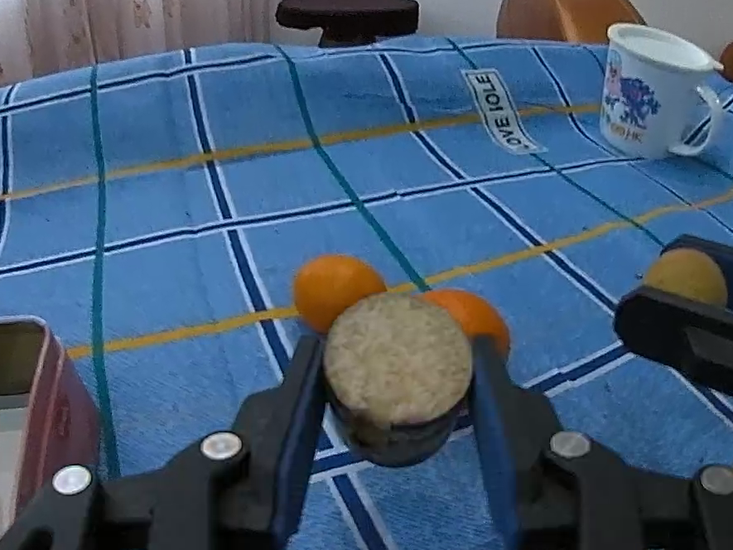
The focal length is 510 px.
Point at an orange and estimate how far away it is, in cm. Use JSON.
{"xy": [334, 282], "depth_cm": 20.4}
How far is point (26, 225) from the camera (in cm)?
26.0
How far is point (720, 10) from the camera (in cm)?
209.4
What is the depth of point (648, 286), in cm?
11.2
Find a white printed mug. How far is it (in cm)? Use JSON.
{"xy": [651, 75], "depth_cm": 35.1}
